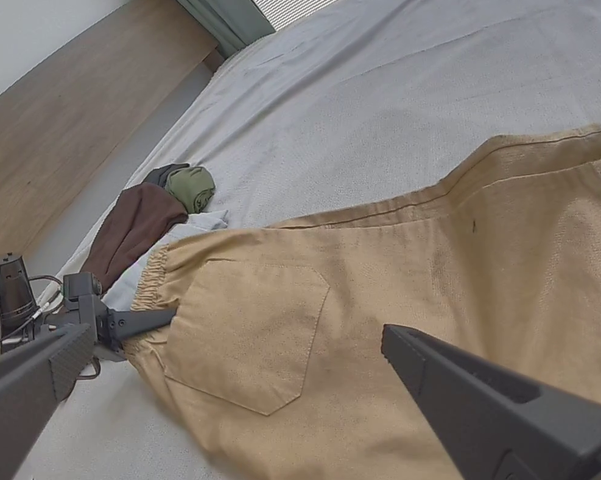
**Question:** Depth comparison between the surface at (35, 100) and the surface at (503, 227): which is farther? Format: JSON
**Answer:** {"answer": "surface at (35, 100)"}

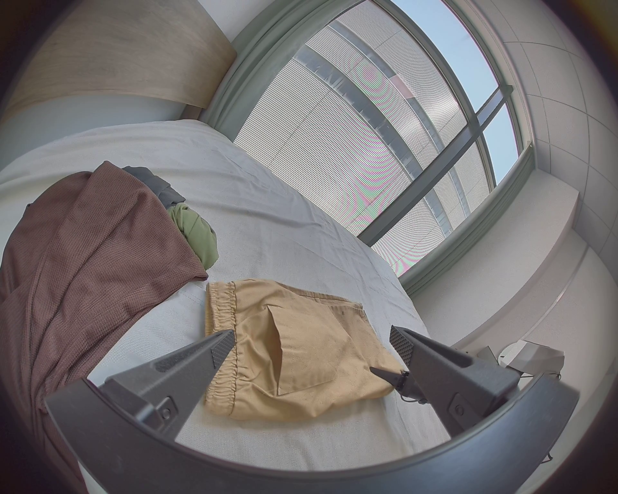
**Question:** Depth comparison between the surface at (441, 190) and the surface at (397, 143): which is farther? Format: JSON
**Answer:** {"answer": "surface at (441, 190)"}

